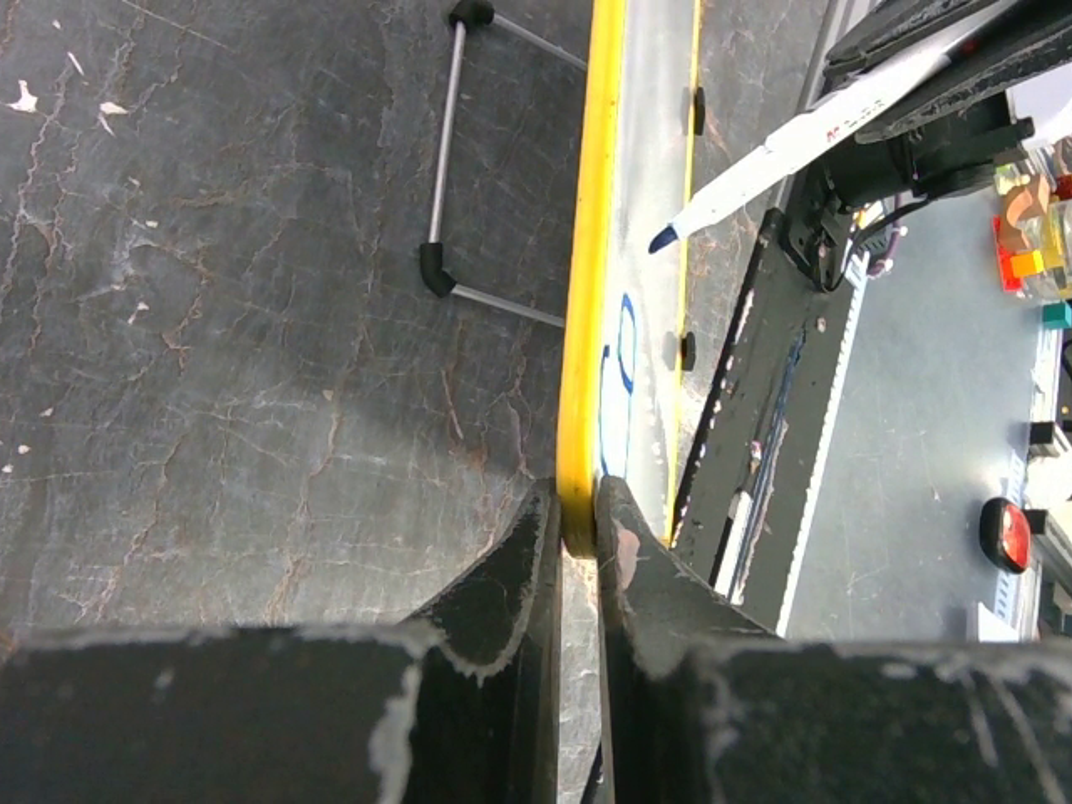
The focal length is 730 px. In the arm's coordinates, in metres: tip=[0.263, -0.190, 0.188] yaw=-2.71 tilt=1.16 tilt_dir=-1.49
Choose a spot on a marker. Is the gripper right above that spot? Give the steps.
Marker: pixel (851, 104)
Going straight down, the gripper lands at: (299, 507)
Offset right in the image: about 0.042 m
Offset up in the image: about 0.083 m
Image right, in the arm's axes = (cos(yaw), sin(yaw)) = (cos(-2.71), sin(-2.71)) = (-0.908, -0.418)
Image up, in the arm's axes = (-sin(yaw), cos(yaw)) = (0.418, -0.908)
Move = offset right * image right + offset up * image up = 0.042 * (-0.908, -0.418) + 0.083 * (0.418, -0.908) = (-0.003, -0.093) m
Target = tip + move = (0.263, -0.190) + (-0.003, -0.093) = (0.260, -0.283) m
Length of the move = sqrt((-0.003)^2 + (-0.093)^2) = 0.093 m
Lined up (within 0.02 m)? 0.093 >= 0.02, so no
